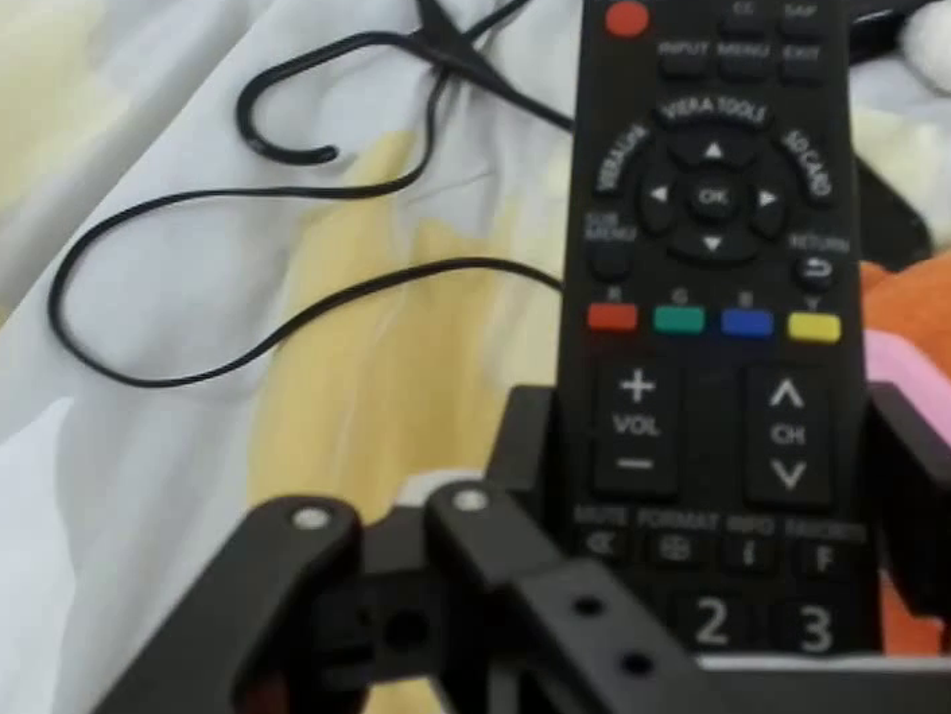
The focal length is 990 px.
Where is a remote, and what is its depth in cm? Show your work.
Position in the image: (715, 301)
Edge pixels: (560, 319), (862, 309)
Span in the image = √((862 - 560)² + (319 - 309)²) = 302 px
Physical span ≈ 4.8 cm
Distance from the camera = focal length × physical span / span in the image = 990 × 4.8 / 302 = 15.7 cm
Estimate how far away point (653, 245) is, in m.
0.16
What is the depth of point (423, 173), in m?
0.43
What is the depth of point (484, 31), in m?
0.48
